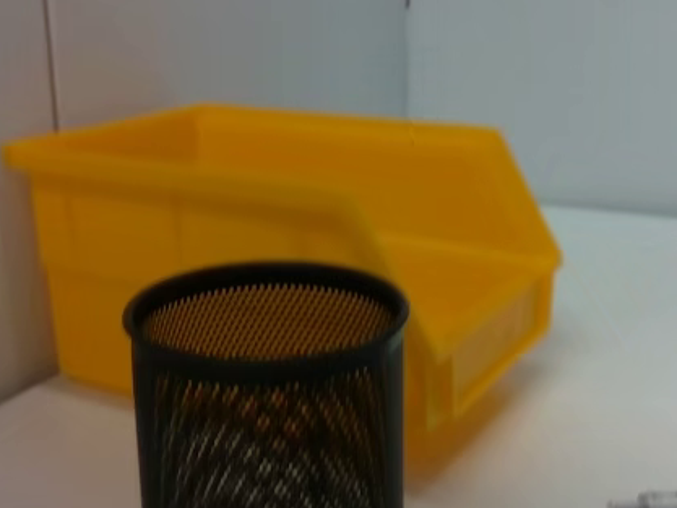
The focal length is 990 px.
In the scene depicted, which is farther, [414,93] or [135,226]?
[414,93]

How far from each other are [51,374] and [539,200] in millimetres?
450

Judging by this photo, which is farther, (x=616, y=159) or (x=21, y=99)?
(x=616, y=159)

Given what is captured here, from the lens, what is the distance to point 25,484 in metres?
0.393

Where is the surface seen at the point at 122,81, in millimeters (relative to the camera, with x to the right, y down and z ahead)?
(-113, -90, 516)

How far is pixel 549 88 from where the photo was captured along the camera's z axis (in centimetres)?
78.0

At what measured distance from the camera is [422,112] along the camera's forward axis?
2.732 ft

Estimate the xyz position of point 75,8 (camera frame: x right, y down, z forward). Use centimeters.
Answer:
(-12.7, -11.9, 48.0)

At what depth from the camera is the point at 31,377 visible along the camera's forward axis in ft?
1.597

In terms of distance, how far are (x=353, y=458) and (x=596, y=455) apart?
172 mm

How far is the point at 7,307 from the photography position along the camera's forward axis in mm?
467

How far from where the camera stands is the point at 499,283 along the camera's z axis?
46.7 centimetres

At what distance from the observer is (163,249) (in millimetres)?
417

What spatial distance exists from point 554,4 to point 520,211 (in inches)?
13.94

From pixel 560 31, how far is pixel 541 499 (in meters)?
0.480

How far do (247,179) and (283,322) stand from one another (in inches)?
2.97

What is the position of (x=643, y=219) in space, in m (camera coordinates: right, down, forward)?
(0.232, -0.026, 0.752)

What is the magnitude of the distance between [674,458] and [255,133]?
263 millimetres

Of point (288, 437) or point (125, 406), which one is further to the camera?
point (125, 406)

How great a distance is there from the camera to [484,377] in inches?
15.90

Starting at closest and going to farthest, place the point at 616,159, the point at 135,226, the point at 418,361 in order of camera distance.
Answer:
the point at 418,361 < the point at 135,226 < the point at 616,159

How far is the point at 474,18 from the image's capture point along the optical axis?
791mm

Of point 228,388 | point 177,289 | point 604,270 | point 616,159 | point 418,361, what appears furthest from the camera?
point 616,159
